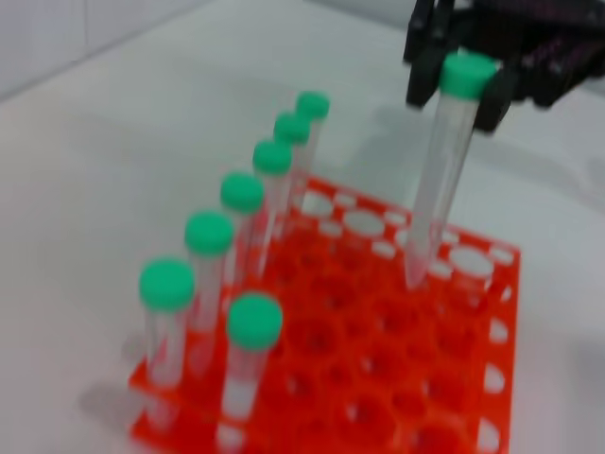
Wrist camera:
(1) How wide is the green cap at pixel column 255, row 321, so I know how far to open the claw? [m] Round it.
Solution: I'd say 0.02 metres.
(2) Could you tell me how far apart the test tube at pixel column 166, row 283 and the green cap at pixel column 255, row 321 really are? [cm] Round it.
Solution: About 4 centimetres.
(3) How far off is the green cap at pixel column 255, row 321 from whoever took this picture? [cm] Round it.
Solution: 21 centimetres from the camera.
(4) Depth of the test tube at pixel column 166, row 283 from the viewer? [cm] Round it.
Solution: Depth: 22 centimetres.
